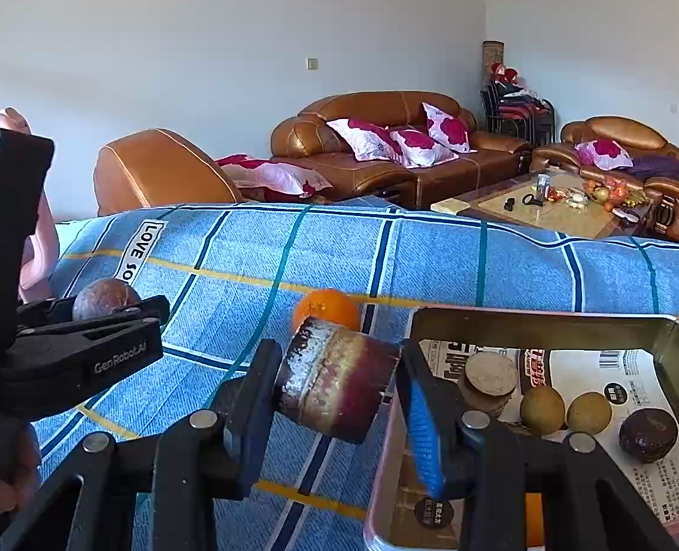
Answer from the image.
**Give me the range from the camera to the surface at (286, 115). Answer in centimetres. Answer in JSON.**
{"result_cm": 244.3}

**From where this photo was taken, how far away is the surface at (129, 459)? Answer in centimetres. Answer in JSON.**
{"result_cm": 6.5}

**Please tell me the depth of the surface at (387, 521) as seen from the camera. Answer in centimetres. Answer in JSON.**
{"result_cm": 10.7}

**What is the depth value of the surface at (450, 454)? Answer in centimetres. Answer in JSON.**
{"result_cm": 7.0}

